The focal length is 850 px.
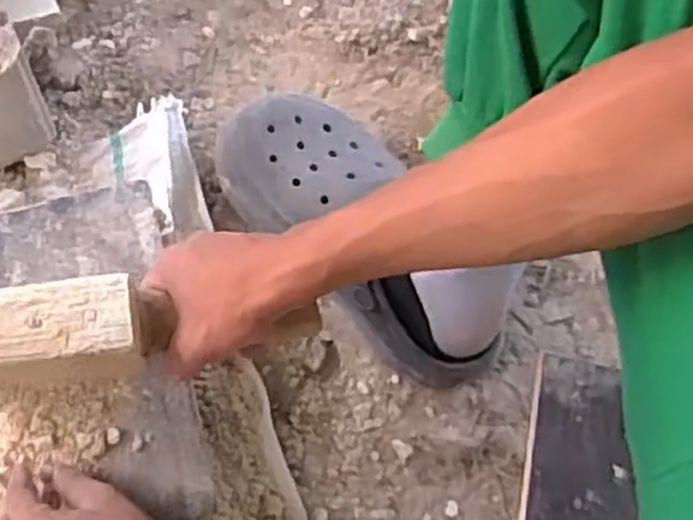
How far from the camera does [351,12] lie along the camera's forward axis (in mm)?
779

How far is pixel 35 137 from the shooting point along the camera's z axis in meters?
0.668

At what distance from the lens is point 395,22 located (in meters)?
0.777

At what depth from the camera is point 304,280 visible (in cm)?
47.1

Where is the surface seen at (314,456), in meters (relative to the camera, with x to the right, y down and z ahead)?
(-0.030, 0.149, 0.667)

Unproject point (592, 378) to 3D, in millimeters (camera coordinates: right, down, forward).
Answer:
(148, 73, 577)

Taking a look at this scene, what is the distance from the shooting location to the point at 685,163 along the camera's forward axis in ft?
1.243

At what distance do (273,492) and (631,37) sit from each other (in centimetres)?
39.2

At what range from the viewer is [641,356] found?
47.8cm

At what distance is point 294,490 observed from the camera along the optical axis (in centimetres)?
64.3

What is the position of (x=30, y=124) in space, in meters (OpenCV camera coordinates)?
(-0.260, -0.111, 0.658)

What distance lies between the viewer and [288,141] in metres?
0.652

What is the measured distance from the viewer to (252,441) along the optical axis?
637mm

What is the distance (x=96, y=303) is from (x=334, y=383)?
0.254m

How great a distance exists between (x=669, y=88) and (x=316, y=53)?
43.9 centimetres
